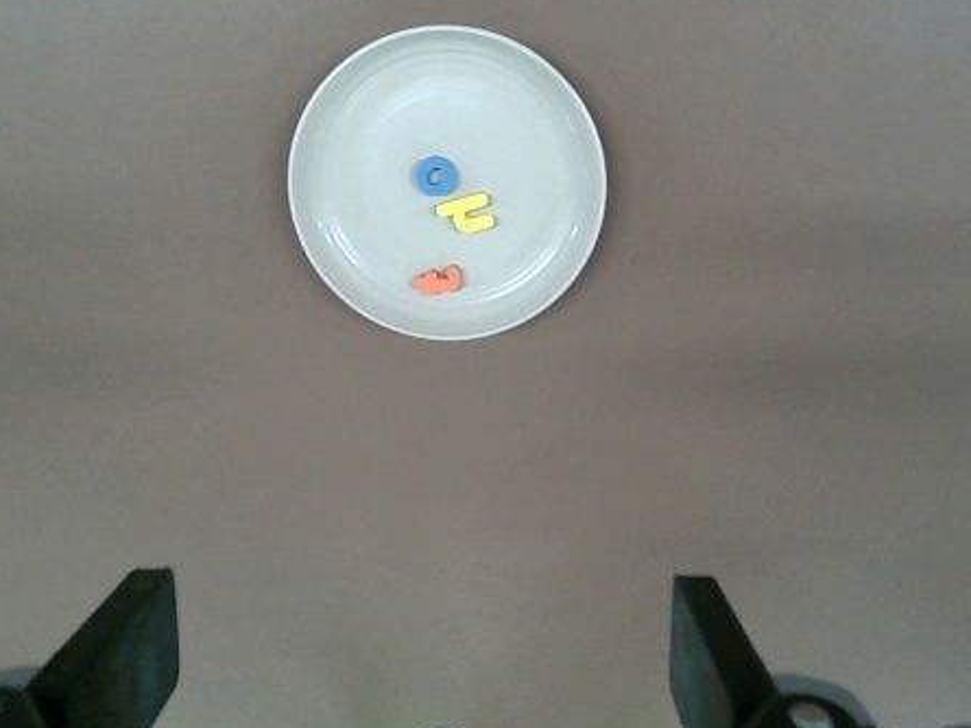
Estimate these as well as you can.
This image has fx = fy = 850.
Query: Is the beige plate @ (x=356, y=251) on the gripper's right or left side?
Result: Left
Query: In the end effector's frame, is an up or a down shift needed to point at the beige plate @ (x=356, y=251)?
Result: Up
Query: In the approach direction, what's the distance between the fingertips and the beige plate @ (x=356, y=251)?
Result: 40.6 centimetres
